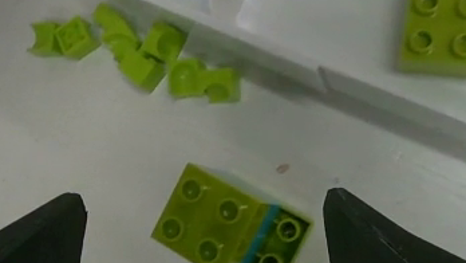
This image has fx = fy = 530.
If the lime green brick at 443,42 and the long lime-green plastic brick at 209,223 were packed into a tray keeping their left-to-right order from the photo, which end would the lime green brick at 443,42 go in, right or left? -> Right
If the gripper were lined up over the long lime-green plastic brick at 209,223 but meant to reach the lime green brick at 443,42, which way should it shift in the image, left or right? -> Right
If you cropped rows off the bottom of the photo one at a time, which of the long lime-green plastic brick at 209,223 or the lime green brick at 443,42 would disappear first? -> The long lime-green plastic brick
